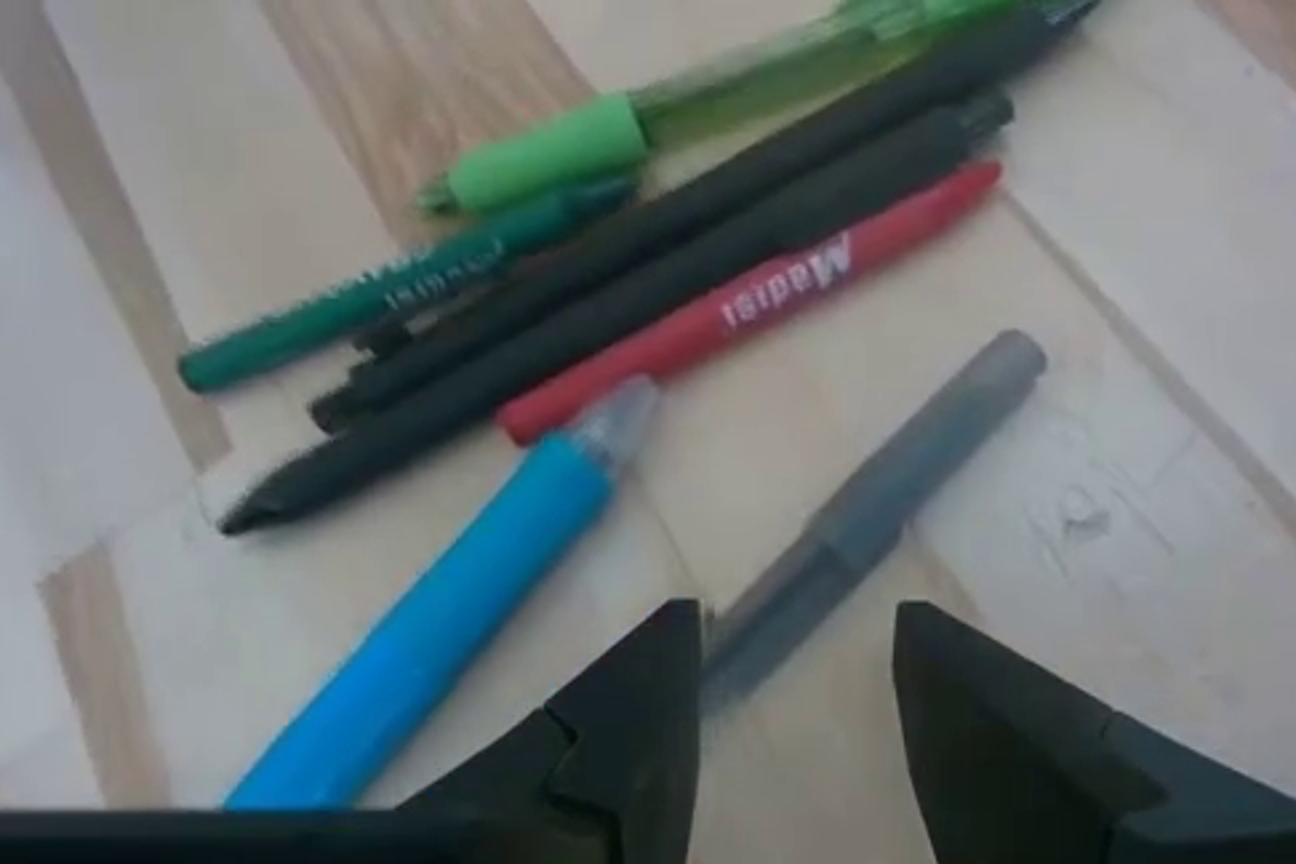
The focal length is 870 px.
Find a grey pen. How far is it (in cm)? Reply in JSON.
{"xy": [876, 516], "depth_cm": 12.6}
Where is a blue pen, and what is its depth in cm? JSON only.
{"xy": [438, 649], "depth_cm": 12.6}
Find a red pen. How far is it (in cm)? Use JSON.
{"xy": [756, 302], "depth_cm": 13.7}
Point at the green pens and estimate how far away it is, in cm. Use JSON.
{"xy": [660, 121], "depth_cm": 15.2}
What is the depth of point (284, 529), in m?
0.147
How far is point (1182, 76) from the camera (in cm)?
13.7
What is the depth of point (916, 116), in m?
0.140
